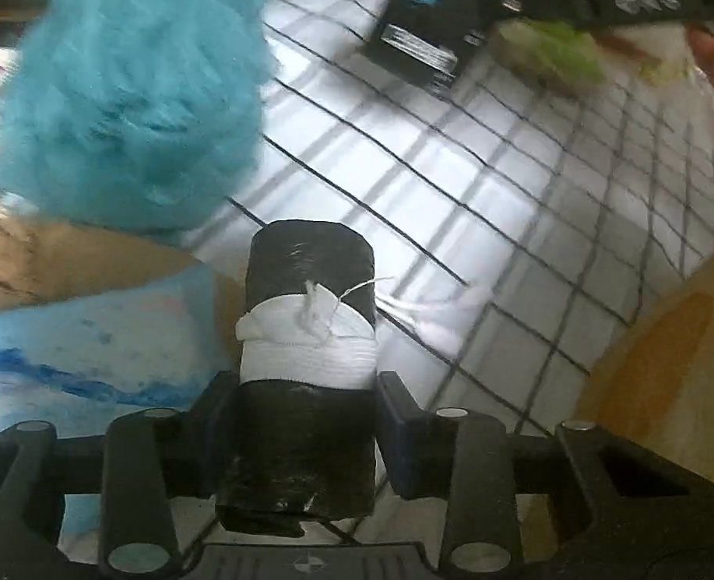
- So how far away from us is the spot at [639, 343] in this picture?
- 22.8 centimeters
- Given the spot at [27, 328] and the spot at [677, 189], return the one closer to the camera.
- the spot at [27, 328]
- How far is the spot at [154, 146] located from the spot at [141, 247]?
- 4.7 centimeters
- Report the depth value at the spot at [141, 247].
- 20.7 centimeters
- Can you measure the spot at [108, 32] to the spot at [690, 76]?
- 74.9 centimeters
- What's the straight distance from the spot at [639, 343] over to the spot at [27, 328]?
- 23.5 centimeters
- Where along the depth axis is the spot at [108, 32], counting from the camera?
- 15.5 centimeters
